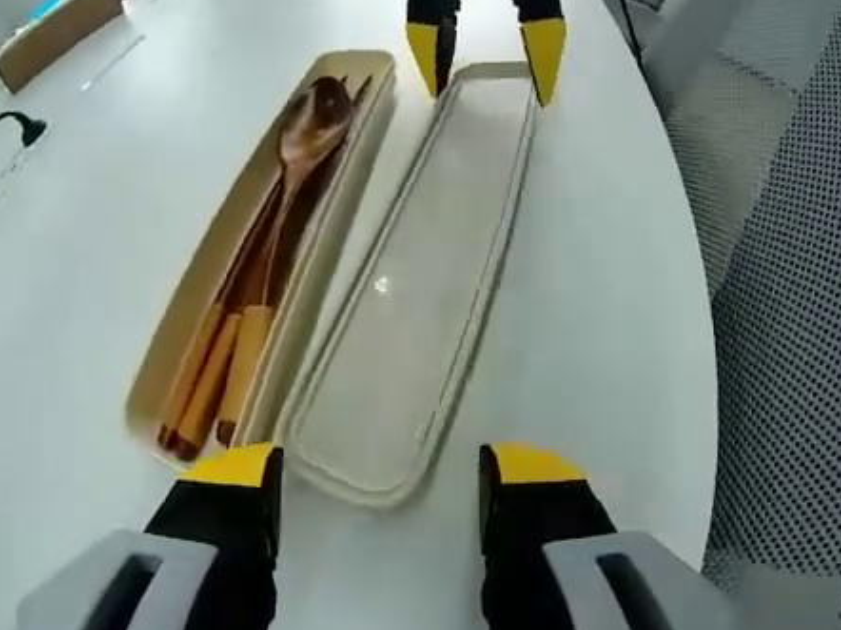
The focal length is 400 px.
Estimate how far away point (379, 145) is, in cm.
21.0
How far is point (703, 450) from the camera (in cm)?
11.0
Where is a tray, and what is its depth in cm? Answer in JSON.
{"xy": [368, 412], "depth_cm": 13.7}
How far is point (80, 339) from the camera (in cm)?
16.4
